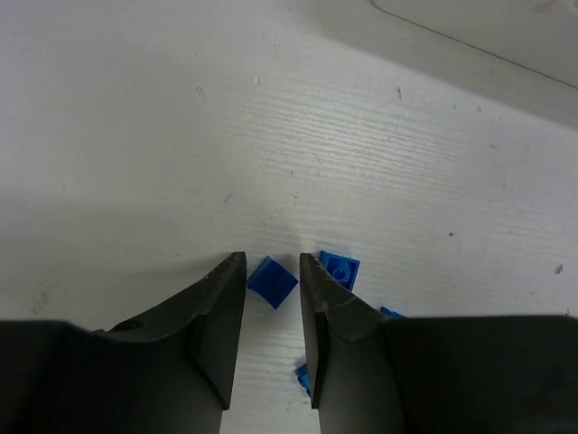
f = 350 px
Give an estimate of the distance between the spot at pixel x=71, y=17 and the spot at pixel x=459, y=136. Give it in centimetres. 17.3 centimetres
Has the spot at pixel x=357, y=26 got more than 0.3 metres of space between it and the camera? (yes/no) No
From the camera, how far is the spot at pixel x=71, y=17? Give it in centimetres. 13.3 centimetres
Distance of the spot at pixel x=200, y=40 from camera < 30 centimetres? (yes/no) Yes
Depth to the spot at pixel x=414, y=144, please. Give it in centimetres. 16.6 centimetres
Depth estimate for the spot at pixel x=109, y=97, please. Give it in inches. 5.4 inches
